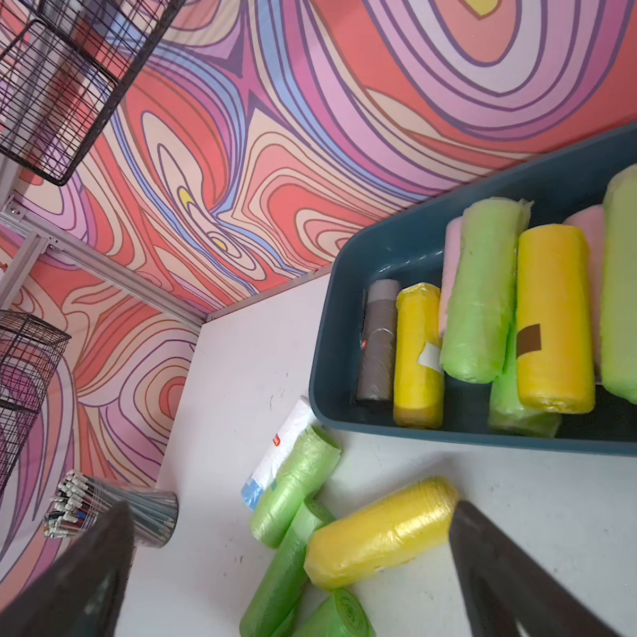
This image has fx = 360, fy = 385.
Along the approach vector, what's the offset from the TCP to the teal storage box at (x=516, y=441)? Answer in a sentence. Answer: The approach-axis offset between the TCP and the teal storage box at (x=516, y=441) is 5.2 inches.
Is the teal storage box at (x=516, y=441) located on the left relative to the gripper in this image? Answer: no
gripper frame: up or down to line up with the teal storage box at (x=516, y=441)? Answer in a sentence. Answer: For pointing at the teal storage box at (x=516, y=441), the required vertical shift in the gripper frame is down.
